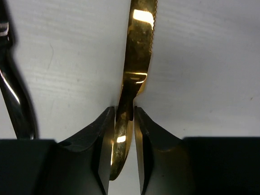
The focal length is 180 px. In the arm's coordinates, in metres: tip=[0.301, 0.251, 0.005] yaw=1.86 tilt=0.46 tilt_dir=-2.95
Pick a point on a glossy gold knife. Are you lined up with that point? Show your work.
Glossy gold knife: at (139, 46)
Spot straight below the gripper: (123, 110)
Offset right in the image ~ 0.013 m
Offset up in the image ~ 0.054 m
Image right, in the arm's axes = (cos(yaw), sin(yaw)) = (cos(1.86), sin(1.86)) = (-0.285, 0.958)
Image up, in the arm's axes = (-sin(yaw), cos(yaw)) = (-0.958, -0.285)
Move = offset right * image right + offset up * image up = 0.013 * (-0.285, 0.958) + 0.054 * (-0.958, -0.285) = (-0.055, -0.003) m
Goal = tip + move = (0.301, 0.251) + (-0.055, -0.003) = (0.246, 0.248) m
Length of the move = sqrt((-0.055)**2 + (-0.003)**2) = 0.055 m
Lined up (within 0.02 m)? 0.055 >= 0.02, so no
